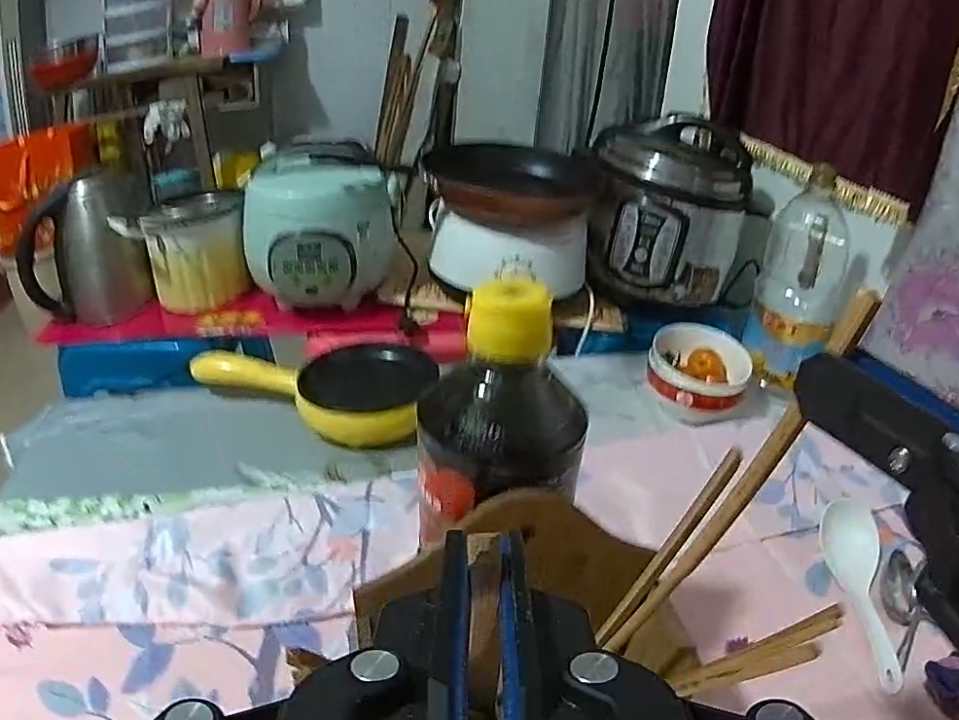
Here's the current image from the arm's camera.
The estimated distance from the white spoon at (851,543) to the yellow cap at (506,310) is 41.7 centimeters.
A grasp on the yellow cap at (506,310) requires a jaw opening of about 3.4 centimeters.
In terms of distance to the camera, between the yellow pan at (354,393) and the white spoon at (851,543) the larger belongs to the yellow pan.
The distance between the lens and the yellow cap at (506,310) is 22.9 centimeters.
